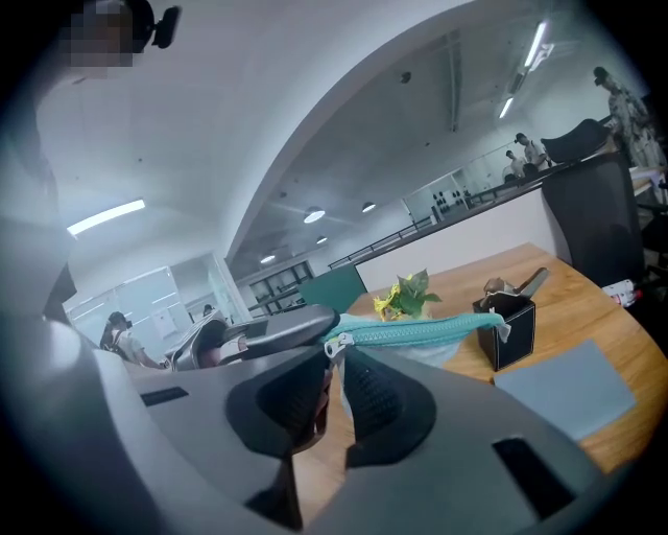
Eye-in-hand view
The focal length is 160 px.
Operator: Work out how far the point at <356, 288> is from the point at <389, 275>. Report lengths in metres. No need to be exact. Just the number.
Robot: 0.28
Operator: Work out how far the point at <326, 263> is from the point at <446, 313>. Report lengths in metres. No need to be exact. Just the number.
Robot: 4.93
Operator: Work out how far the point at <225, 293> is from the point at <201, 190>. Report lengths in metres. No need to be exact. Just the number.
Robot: 1.95
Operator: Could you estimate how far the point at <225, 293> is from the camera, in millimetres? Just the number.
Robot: 2779
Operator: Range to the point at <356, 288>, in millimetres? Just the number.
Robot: 1103
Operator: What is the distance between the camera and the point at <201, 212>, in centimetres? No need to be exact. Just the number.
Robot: 237
